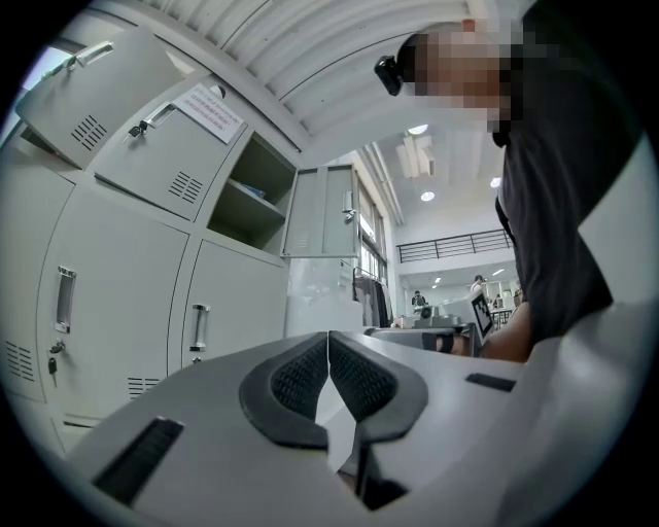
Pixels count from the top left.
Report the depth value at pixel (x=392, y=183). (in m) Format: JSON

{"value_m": 4.65}

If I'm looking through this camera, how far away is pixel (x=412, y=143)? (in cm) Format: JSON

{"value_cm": 332}

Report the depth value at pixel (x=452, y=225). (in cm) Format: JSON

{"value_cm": 501}

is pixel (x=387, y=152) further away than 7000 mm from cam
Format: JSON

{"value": false}

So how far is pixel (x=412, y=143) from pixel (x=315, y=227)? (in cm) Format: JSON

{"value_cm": 469}

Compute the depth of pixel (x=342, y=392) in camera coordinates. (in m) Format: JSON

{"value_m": 0.09}

